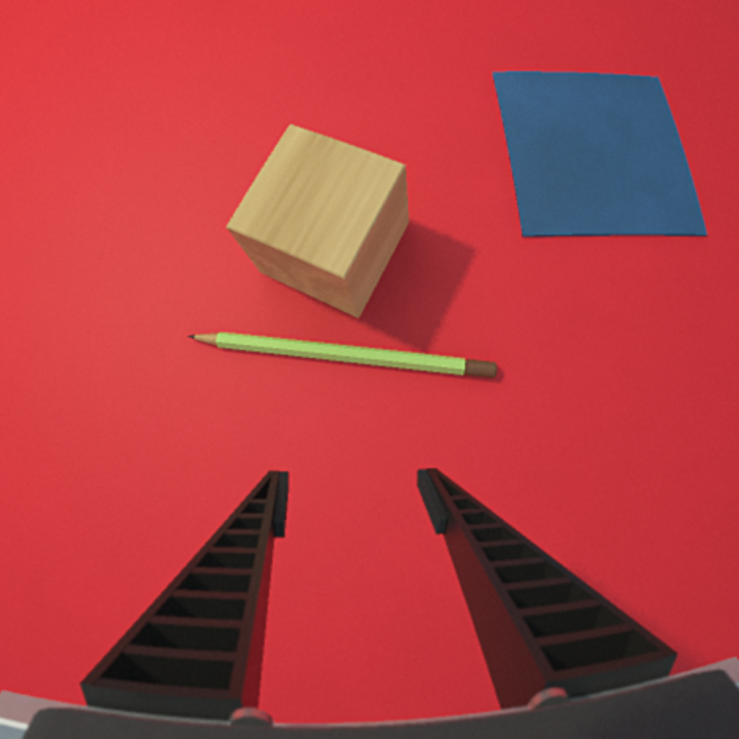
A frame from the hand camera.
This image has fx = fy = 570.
gripper advance to level with the pencil - 11.4cm.
the block located at x=323, y=218 relative to gripper - Left 0.6cm, then up 6.7cm, then forward 9.1cm.
fingertips to the tile located at x=596, y=156 along approach axis - 13.9cm.
